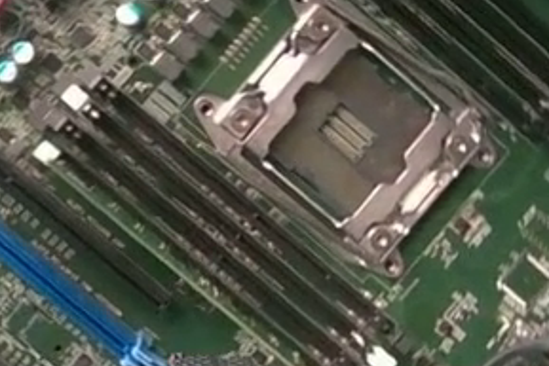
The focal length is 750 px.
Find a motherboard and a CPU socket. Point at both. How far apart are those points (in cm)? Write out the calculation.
Motherboard: pixel (261, 114), depth ≈ 28.2 cm
CPU socket: pixel (354, 124), depth ≈ 28.7 cm
Gap across the image ≈ 3.6 cm
Depth gap = 28.7 - 28.2 = 0.5 cm
Distance = √(gap across the image² + depth gap²) = √(3.6² + 0.5²) = 3.6 cm
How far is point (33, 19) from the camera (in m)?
0.285
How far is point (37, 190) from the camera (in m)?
0.276
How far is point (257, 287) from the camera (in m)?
0.284
